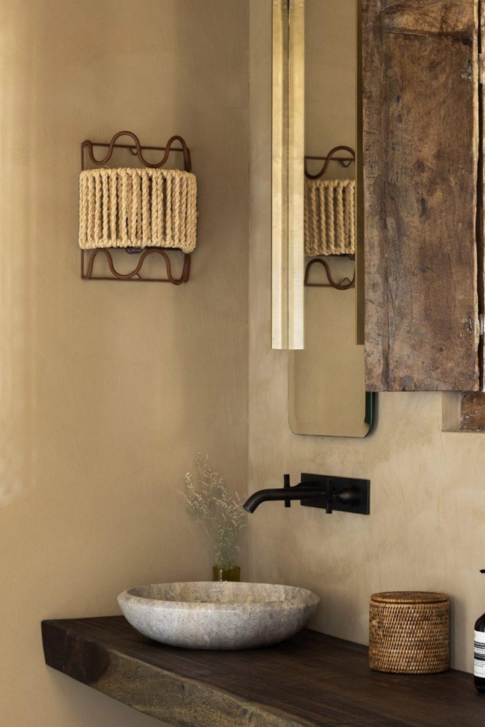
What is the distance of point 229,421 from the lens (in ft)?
10.8

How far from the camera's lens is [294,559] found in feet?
10.00

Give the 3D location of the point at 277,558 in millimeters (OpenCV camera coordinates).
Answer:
(84, 467, 3135)

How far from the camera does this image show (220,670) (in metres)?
2.39

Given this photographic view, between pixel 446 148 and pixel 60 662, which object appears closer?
pixel 446 148

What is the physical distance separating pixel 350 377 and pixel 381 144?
572mm

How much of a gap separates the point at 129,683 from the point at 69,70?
1.45 metres

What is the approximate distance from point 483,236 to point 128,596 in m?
1.02

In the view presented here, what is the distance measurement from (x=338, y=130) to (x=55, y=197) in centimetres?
71

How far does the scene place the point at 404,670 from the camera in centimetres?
234

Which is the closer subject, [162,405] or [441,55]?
[441,55]

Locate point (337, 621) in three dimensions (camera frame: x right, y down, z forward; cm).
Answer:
(21, 56, 285)

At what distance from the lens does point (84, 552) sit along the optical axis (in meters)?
3.10

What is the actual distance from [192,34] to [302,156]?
1.96ft

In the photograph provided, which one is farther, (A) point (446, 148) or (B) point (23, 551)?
(B) point (23, 551)

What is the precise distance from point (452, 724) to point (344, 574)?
90cm

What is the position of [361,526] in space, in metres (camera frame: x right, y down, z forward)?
(0.25, 0.35, 2.78)

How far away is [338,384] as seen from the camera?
2863mm

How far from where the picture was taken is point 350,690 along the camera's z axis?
221 cm

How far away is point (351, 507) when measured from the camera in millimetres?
2794

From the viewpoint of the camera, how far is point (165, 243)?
305 cm
